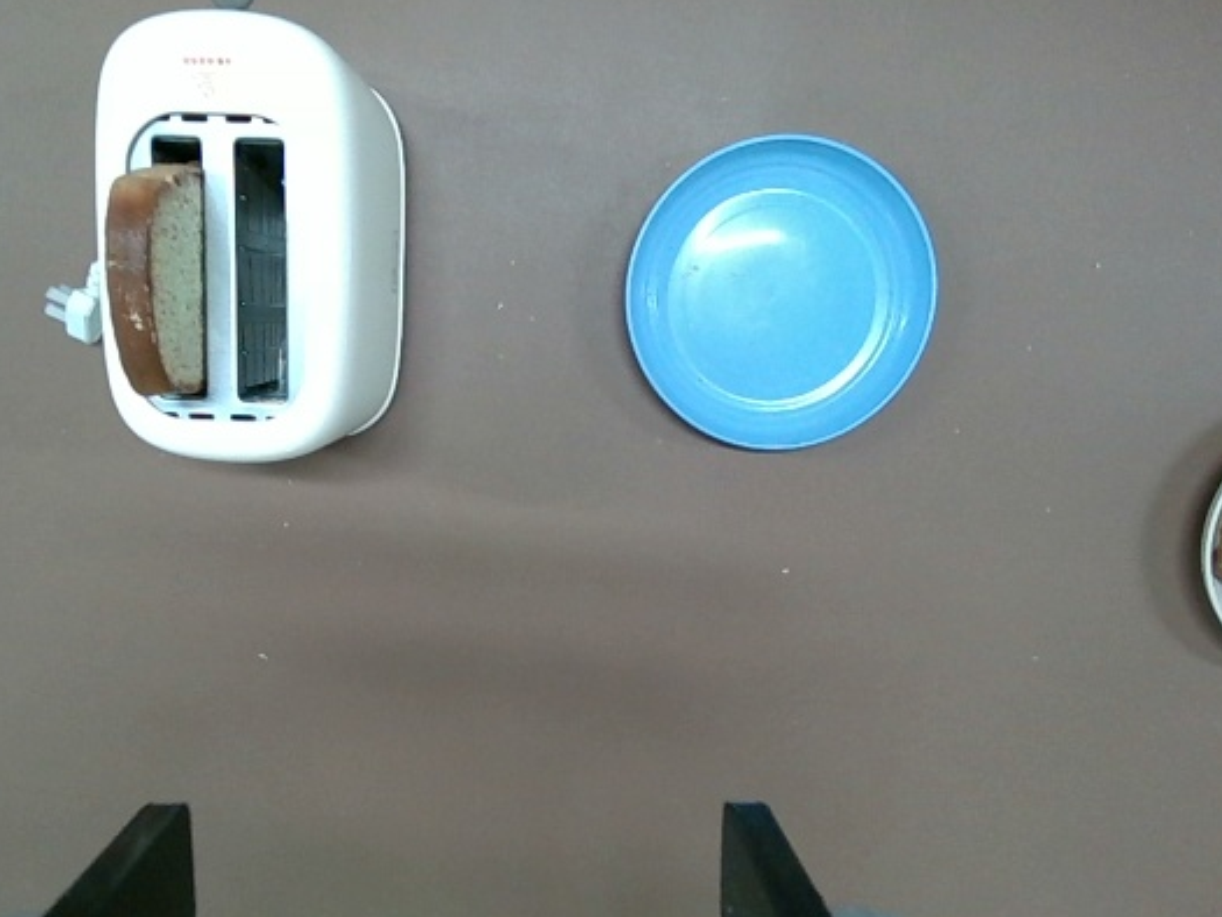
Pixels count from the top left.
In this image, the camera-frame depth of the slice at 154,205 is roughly 390 millimeters.
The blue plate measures 196 millimeters across.
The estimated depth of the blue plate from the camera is 586 millimeters.
